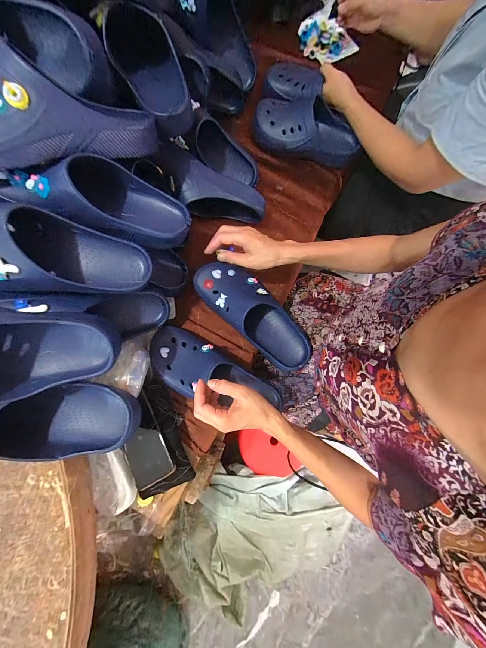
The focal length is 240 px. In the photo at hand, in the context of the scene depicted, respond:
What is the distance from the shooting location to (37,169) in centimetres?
34.1

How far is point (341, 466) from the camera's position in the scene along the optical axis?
15.03 inches

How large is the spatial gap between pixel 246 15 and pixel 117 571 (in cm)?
197.5

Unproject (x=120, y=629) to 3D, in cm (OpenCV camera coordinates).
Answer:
(-43.4, 108.7, 86.1)

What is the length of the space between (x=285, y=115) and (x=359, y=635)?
76.42 inches

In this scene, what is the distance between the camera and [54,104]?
0.310 m

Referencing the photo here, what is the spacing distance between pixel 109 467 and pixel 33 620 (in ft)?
0.877

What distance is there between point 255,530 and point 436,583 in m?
0.898

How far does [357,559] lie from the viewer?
106.3 cm

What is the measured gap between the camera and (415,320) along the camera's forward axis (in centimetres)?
25.6

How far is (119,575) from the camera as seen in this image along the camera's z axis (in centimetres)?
99.8

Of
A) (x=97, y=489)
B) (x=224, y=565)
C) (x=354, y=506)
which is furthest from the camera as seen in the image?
(x=224, y=565)

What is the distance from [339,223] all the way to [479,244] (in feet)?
1.640

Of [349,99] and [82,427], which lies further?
[349,99]

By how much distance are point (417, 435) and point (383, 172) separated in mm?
612

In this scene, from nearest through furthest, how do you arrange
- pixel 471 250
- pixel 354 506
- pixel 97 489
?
1. pixel 471 250
2. pixel 354 506
3. pixel 97 489

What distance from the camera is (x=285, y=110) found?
1.912 feet

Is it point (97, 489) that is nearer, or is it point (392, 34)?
point (97, 489)

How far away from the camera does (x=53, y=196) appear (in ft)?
1.101

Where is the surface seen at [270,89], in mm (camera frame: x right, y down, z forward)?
(68, -589, 607)

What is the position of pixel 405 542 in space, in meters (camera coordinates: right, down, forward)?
(0.146, 0.198, 0.218)

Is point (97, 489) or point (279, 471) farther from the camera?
point (279, 471)

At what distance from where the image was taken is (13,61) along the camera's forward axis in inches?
11.40
